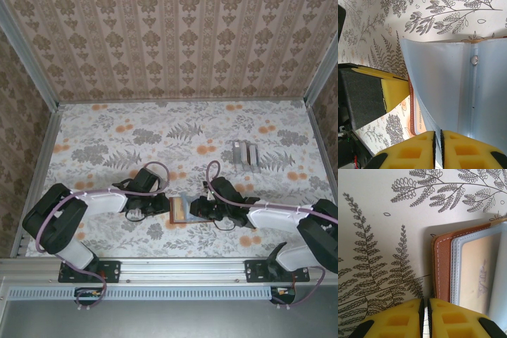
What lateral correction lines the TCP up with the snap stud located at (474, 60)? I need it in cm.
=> right: 2.8 centimetres
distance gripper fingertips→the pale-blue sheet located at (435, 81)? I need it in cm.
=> 4.8 centimetres
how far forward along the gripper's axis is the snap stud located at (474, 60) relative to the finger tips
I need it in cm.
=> 3.2 centimetres
